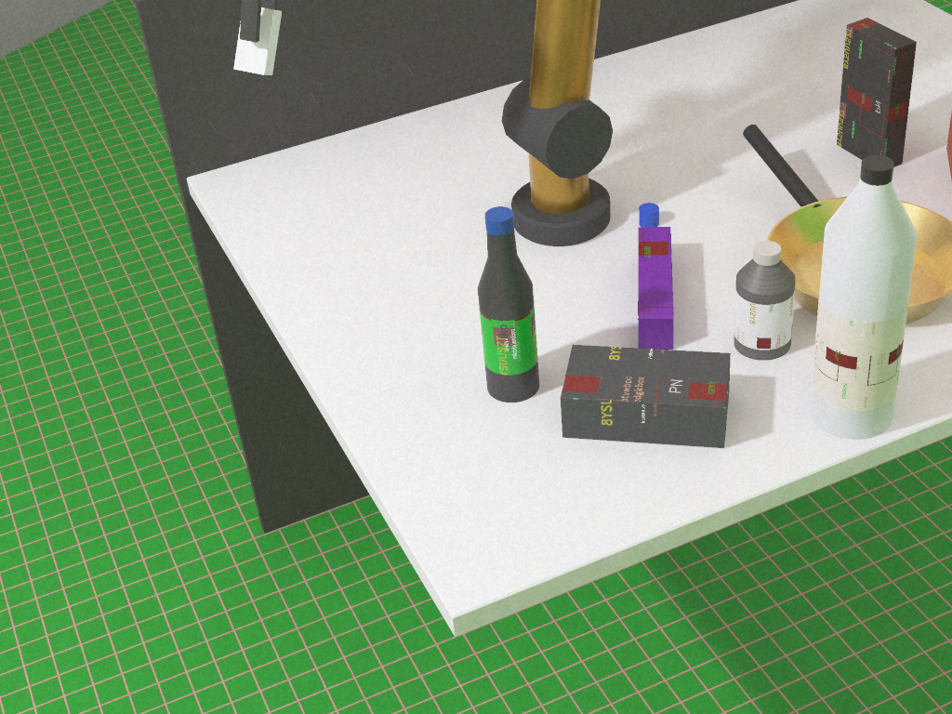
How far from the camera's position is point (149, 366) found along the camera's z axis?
9.555 ft

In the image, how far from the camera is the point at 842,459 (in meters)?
1.494

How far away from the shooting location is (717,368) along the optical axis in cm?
153.7

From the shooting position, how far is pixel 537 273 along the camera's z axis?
180.4 centimetres

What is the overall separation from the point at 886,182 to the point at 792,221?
427 mm

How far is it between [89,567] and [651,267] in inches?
49.26

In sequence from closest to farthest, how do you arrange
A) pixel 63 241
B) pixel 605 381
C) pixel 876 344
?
pixel 876 344 → pixel 605 381 → pixel 63 241

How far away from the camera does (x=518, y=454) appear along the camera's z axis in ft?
5.054

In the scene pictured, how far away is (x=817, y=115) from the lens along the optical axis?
206.0cm

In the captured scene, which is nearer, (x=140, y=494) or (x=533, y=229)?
(x=533, y=229)

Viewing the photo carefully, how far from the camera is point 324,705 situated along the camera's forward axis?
2197 millimetres

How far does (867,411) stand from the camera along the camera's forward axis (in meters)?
1.491

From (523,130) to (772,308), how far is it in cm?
40.6

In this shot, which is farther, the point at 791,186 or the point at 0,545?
the point at 0,545

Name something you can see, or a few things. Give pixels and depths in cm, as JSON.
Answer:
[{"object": "bottle", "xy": [863, 307], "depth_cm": 141.0}]

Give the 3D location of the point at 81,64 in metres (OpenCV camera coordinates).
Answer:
(-1.118, -0.828, 4.058)

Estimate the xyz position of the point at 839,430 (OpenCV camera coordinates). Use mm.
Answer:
(385, 78, 1514)

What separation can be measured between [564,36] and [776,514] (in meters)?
1.062
